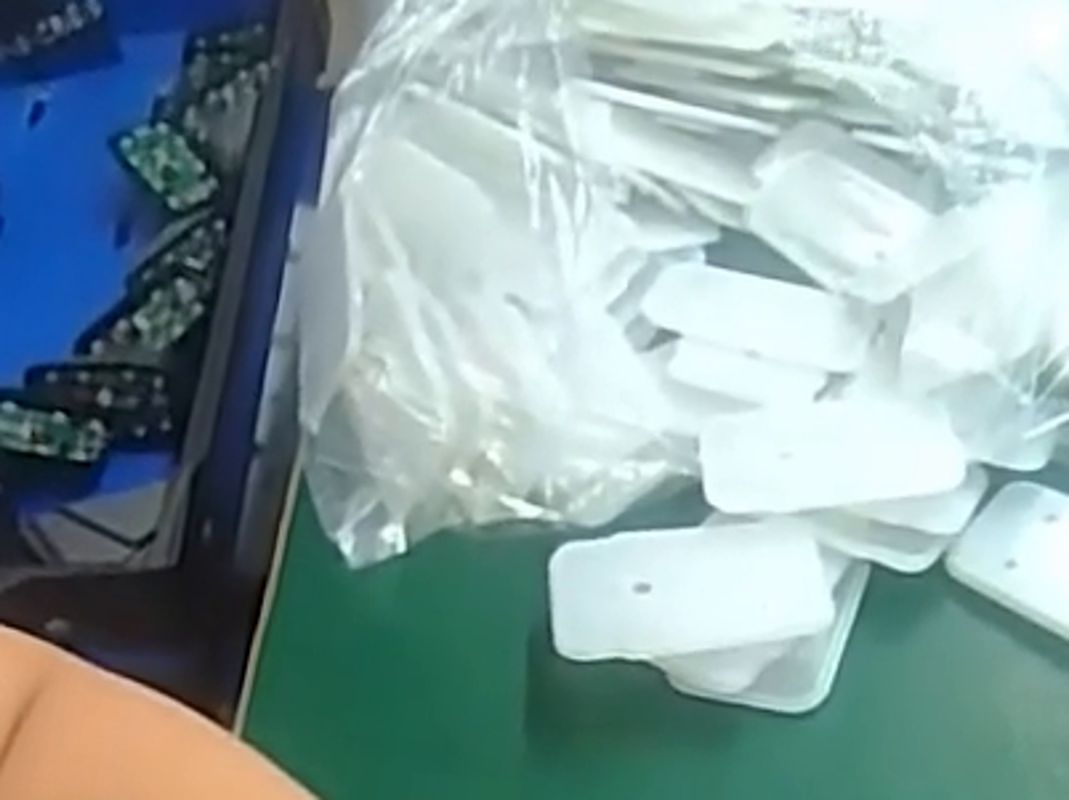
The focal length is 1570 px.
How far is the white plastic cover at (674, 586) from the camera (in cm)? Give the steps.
Edge pixels: (548, 609), (833, 580)
True size ≈ 7.2 cm
Apparent size = √((833 - 548)² + (609 - 580)²) = 286 px
Depth = focal length × true size / apparent size = 1570 × 7.2 / 286 = 39.5 cm
